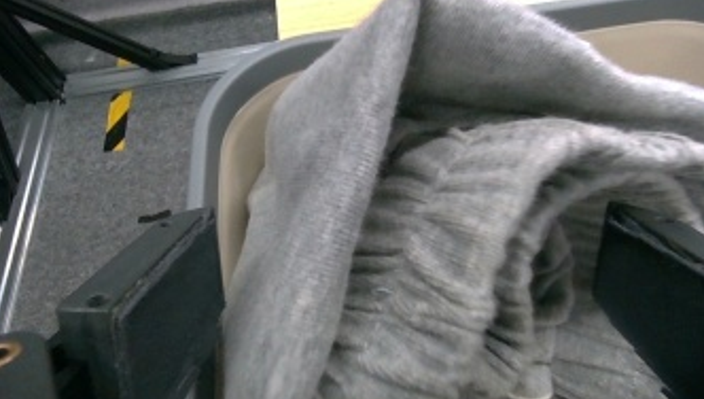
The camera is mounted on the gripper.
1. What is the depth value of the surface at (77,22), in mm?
1055 mm
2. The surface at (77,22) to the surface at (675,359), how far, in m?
1.267 m
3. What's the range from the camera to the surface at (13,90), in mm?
1197 mm
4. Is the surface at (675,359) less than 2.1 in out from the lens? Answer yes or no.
no
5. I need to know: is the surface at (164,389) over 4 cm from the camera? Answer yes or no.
yes
